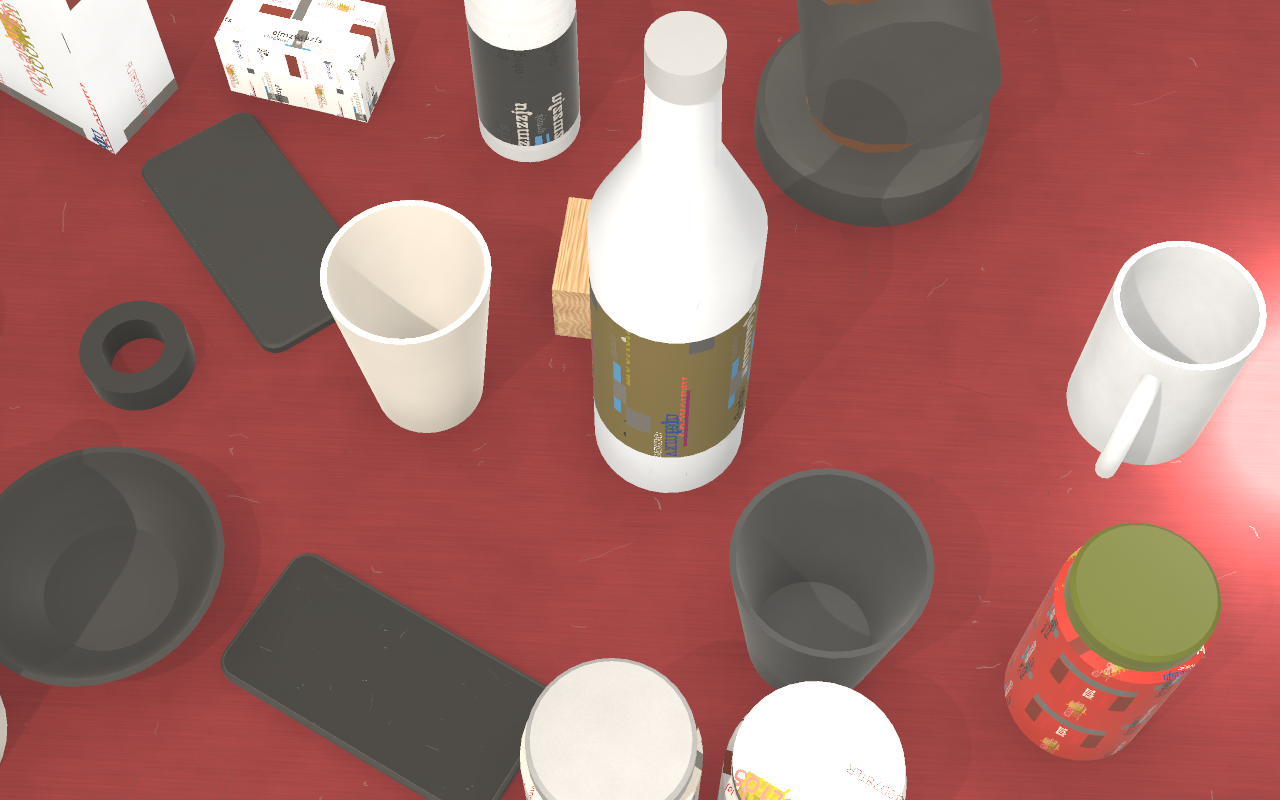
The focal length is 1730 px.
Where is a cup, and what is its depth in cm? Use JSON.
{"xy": [413, 295], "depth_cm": 87.6}
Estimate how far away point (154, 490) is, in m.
0.85
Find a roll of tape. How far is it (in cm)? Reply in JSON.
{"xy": [127, 330], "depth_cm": 90.3}
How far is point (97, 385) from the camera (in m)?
0.88
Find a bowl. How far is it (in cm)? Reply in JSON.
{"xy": [103, 565], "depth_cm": 84.7}
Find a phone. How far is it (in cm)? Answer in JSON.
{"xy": [249, 226], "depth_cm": 93.7}
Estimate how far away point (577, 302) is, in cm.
88.3
